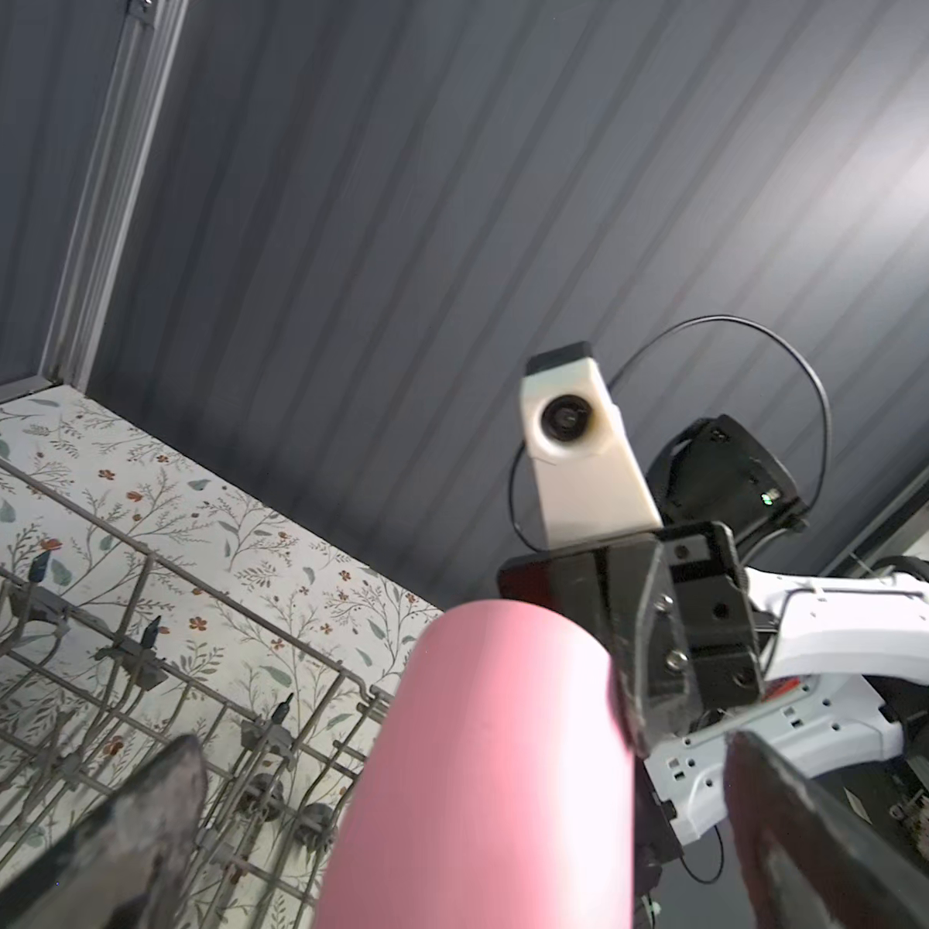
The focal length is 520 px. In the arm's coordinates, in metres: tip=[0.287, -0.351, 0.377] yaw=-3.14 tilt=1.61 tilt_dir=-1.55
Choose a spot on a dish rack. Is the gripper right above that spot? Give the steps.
Dish rack: at (1, 698)
Spot straight below the gripper: (379, 877)
Gap right in the image ≈ -0.180 m
Gap up in the image ≈ 0.197 m
Image right, in the arm's axes = (cos(yaw), sin(yaw)) = (cos(-3.14), sin(-3.14)) = (-1.000, -0.002)
Image up, in the arm's axes = (-sin(yaw), cos(yaw)) = (0.002, -1.000)
Move = gap right × image right + gap up × image up = -0.180 × (-1.000, -0.002) + 0.197 × (0.002, -1.000) = (0.180, -0.197) m
New position = tip + move = (0.287, -0.351) + (0.180, -0.197) = (0.467, -0.548) m
Distance to move = √(0.180² + (-0.197)²) = 0.267 m
Lined up (within 0.02 m)? 0.267 ≥ 0.02, so no
